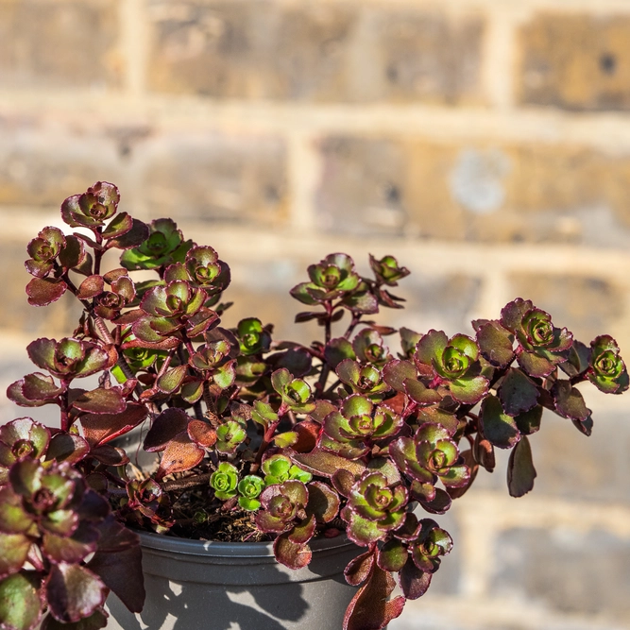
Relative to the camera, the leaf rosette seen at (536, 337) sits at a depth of 50.8 centimeters.
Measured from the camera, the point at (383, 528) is 47.8 centimeters away.
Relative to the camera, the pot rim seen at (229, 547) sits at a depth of 50.9 centimeters.
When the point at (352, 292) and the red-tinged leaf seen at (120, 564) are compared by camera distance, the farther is the point at (352, 292).
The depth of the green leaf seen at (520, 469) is 54.5 centimeters.
